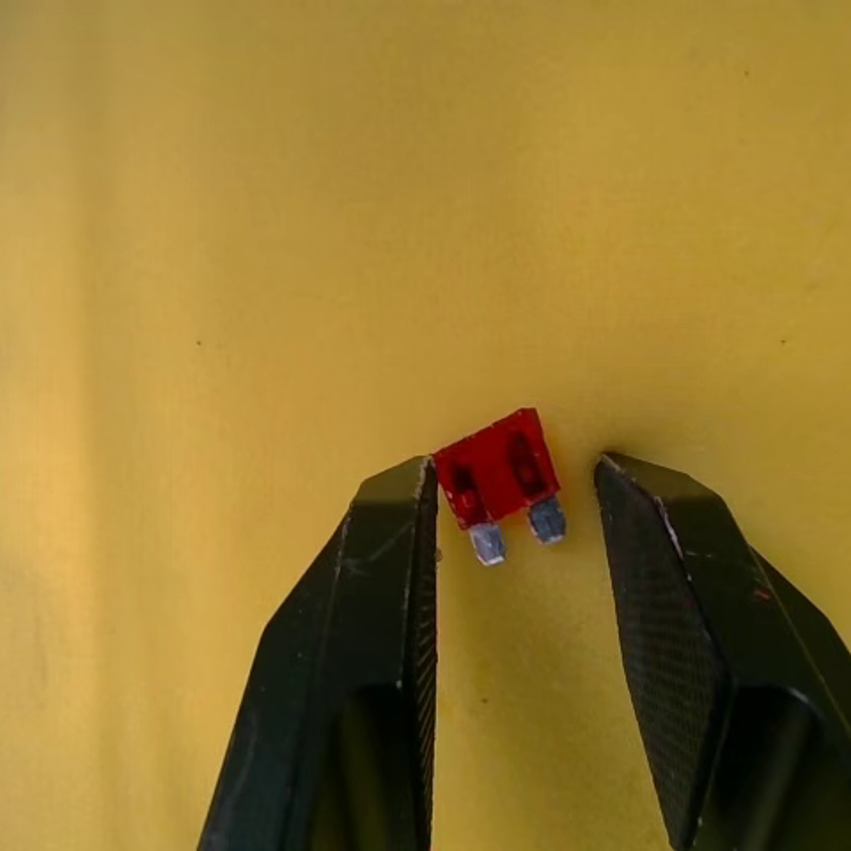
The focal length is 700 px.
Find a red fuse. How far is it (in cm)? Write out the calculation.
Position in the image: (497, 474)
Endpoints: (452, 506), (553, 469)
Size in pixels = sqrt((553 - 452)^2 + (506 - 469)^2) = 108 px
Actual size ≈ 1.6 cm
Distance from the camera = focal length * actual size / size in pixels = 700 * 1.6 / 108 = 10.4 cm
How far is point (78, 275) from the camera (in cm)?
14.2
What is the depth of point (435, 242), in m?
0.107
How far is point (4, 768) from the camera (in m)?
0.144
